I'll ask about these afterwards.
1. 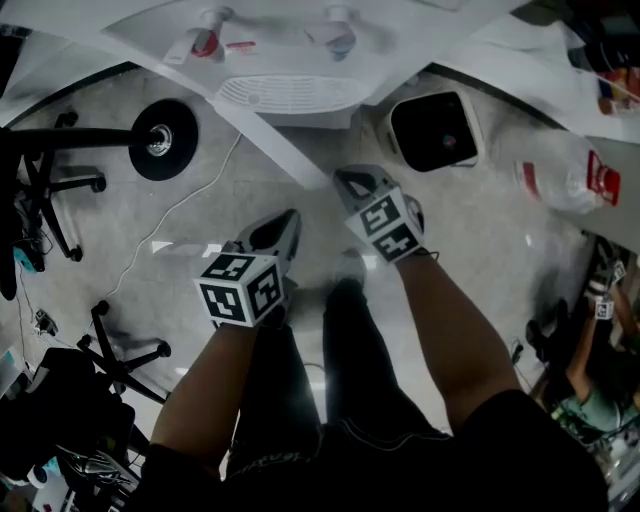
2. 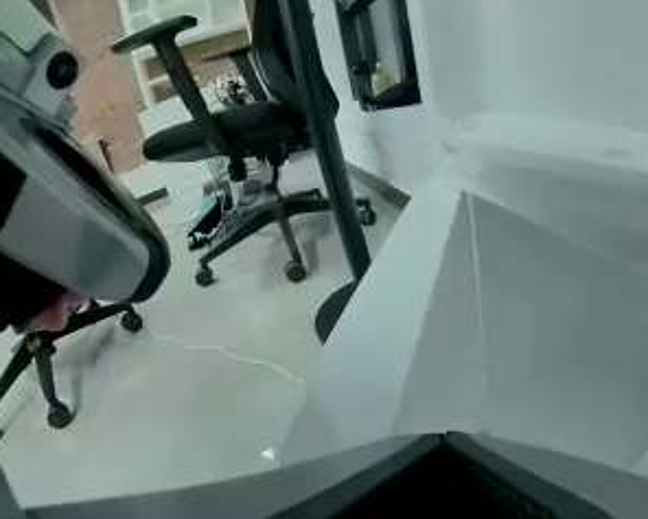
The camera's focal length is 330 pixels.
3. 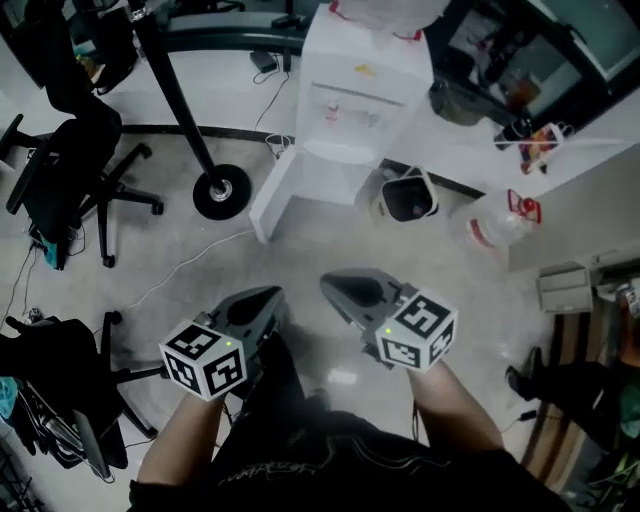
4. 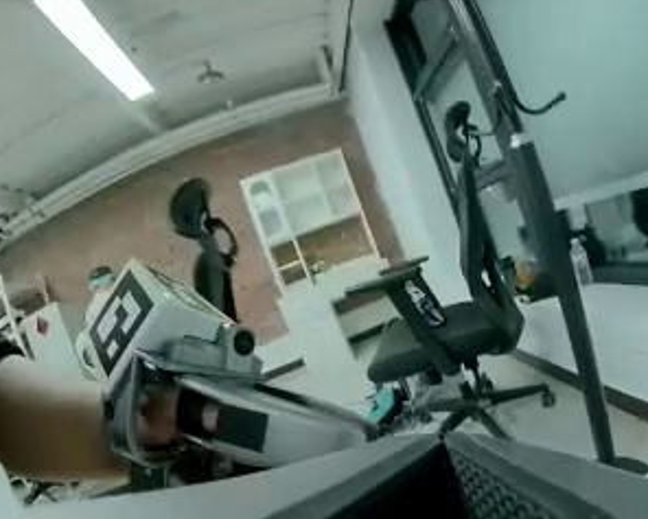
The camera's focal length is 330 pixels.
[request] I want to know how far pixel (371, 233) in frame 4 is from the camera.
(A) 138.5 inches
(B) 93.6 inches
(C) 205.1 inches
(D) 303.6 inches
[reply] (A) 138.5 inches
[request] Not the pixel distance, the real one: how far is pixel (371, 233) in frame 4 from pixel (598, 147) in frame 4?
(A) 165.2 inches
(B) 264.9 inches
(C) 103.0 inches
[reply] (C) 103.0 inches
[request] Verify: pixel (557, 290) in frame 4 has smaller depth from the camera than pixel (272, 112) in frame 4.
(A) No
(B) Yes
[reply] (B) Yes
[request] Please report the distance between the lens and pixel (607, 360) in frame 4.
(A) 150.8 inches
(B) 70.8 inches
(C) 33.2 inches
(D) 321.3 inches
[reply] (C) 33.2 inches
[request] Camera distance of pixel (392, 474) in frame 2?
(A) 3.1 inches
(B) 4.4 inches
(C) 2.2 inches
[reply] (A) 3.1 inches
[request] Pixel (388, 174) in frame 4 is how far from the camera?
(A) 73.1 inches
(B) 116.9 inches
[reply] (B) 116.9 inches
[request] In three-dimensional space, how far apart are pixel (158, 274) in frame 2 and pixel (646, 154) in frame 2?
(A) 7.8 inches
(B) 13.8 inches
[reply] (A) 7.8 inches
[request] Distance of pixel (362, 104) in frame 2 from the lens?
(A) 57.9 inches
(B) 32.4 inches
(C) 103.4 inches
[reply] (A) 57.9 inches
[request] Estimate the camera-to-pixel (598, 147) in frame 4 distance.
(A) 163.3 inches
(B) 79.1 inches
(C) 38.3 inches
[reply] (C) 38.3 inches
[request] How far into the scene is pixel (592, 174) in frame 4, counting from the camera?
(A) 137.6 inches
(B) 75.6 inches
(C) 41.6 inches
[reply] (C) 41.6 inches
